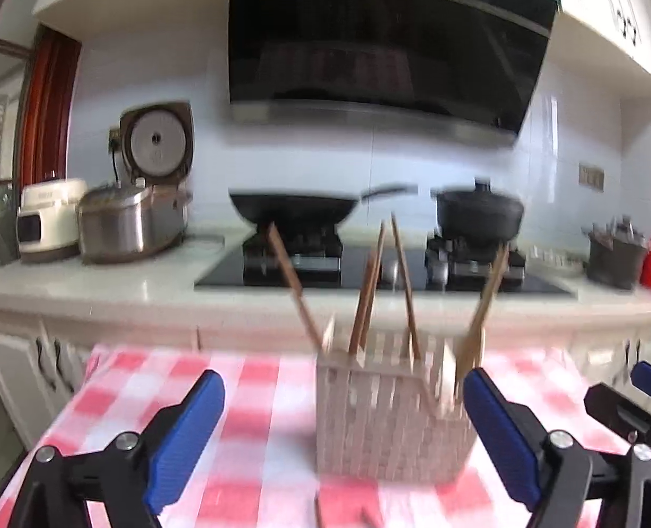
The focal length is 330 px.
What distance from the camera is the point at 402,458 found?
0.25 meters

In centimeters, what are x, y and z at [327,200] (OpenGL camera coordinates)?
(0.4, 12.6, -64.7)

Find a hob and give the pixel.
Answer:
(413, 275)

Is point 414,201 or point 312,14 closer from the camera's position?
point 312,14

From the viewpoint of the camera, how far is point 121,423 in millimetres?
313

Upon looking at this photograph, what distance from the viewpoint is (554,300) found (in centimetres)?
55.3

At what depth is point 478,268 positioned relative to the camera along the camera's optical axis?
70.4cm

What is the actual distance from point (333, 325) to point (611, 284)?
86.3 centimetres

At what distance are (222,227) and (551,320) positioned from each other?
37.39 inches

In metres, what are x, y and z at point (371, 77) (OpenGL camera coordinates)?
(0.119, 0.517, -0.790)

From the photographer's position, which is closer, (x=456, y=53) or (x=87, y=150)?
(x=456, y=53)

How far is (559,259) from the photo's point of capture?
0.88 metres

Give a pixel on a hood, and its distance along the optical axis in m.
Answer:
(388, 38), 0.707 m

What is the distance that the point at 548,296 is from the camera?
57.2cm

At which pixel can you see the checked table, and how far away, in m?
(251, 446), 0.313 m

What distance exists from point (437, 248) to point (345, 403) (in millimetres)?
636

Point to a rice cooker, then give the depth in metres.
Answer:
(133, 217), 0.657 metres

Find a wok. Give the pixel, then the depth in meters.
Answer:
[298,205], 0.644 meters

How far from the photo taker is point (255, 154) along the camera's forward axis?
98.4cm

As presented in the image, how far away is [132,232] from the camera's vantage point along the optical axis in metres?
0.66

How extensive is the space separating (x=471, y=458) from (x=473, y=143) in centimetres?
101.4

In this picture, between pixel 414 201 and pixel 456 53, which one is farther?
pixel 414 201
